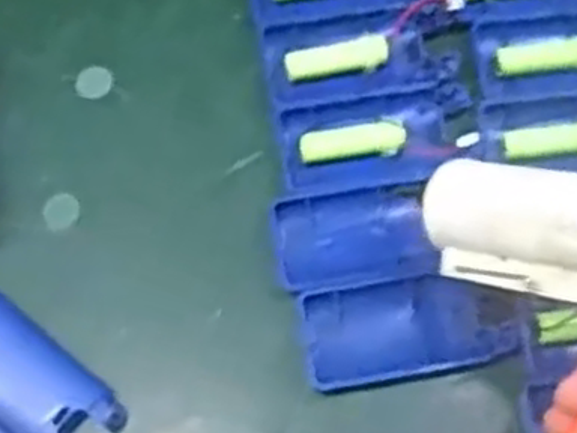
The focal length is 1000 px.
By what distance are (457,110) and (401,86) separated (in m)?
0.03

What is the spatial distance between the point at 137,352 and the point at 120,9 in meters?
0.18

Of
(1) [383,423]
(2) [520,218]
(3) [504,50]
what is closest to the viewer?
(2) [520,218]

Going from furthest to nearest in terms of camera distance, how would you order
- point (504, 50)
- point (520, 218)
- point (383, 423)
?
1. point (504, 50)
2. point (383, 423)
3. point (520, 218)

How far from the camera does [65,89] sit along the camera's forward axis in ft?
1.64

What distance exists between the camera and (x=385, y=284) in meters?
0.46

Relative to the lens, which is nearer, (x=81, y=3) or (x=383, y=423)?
(x=383, y=423)

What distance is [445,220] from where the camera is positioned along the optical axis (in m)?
0.40

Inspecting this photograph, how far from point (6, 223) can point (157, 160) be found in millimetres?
77

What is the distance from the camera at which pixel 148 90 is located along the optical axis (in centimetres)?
50.1

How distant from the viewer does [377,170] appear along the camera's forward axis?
18.67 inches

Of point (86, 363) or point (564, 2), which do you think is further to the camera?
point (564, 2)

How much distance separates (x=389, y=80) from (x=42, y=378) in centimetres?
21.6

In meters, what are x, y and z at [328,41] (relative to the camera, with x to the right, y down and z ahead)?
(0.020, -0.087, 0.494)

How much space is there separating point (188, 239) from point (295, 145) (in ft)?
0.22

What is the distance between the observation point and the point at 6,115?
1.621ft

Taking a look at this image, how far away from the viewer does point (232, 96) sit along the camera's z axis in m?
0.50

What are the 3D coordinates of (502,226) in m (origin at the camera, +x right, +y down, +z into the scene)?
(0.083, 0.004, 0.386)

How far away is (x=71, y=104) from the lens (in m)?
0.50

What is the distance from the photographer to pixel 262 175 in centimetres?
48.3

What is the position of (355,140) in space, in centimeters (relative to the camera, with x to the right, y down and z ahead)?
(3.2, -3.7, 48.1)

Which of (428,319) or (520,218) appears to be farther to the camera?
(428,319)

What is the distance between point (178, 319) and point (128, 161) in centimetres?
8.4
